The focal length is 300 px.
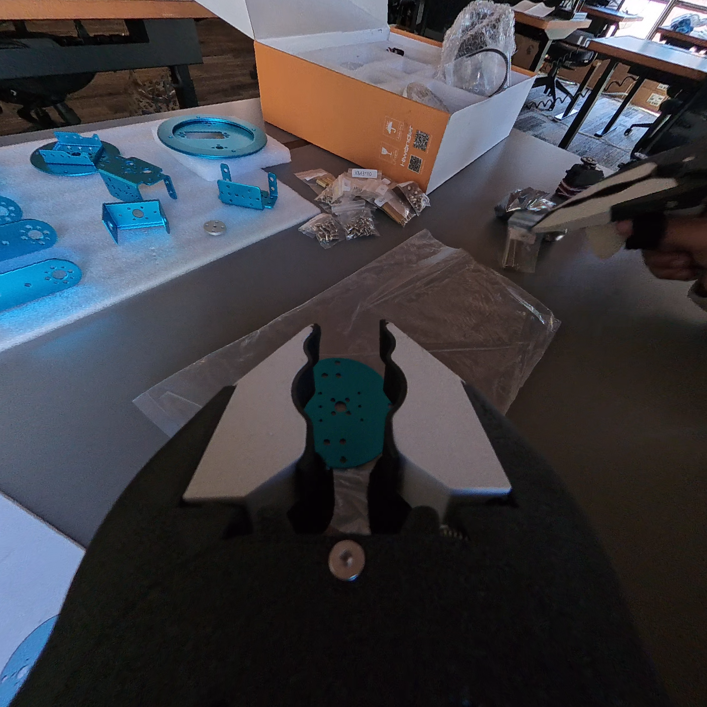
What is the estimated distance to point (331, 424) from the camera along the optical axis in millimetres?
195

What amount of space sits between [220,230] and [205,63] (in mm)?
3593

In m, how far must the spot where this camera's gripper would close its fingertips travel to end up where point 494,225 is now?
0.307

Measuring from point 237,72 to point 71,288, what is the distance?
138.52 inches

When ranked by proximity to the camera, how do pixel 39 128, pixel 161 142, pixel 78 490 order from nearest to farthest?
pixel 78 490, pixel 161 142, pixel 39 128

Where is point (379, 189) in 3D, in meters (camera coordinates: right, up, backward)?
(0.029, 0.182, -0.331)

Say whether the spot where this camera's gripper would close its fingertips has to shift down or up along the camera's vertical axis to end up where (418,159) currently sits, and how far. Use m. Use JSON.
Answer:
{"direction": "up", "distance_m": 0.215}

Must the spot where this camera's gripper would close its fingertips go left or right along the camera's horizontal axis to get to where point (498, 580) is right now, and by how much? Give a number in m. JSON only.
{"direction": "right", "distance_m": 0.023}

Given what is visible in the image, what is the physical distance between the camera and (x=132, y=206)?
0.851 feet

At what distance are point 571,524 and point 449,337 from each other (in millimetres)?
202

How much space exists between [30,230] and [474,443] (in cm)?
34.2

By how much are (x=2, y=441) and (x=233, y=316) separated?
0.146 meters

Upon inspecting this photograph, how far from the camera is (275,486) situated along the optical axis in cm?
6.6

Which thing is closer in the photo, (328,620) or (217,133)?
(328,620)

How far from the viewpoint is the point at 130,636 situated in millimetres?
42

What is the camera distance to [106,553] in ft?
0.176

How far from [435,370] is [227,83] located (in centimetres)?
340.8

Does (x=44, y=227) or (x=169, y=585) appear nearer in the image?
(x=169, y=585)

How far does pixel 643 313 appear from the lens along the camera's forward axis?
0.988 feet

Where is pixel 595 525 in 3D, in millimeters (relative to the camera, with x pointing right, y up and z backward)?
(147, -105, -181)

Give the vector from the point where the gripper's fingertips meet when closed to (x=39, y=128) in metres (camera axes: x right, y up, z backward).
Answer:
(-1.435, 1.016, -1.205)

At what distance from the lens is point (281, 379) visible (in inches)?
3.79

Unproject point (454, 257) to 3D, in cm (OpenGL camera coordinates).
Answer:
(10.6, 10.1, -31.2)

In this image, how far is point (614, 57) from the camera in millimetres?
1544

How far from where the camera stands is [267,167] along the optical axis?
0.371m

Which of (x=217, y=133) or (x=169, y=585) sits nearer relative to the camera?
(x=169, y=585)

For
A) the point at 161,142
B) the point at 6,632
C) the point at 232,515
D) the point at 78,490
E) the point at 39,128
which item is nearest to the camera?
the point at 232,515
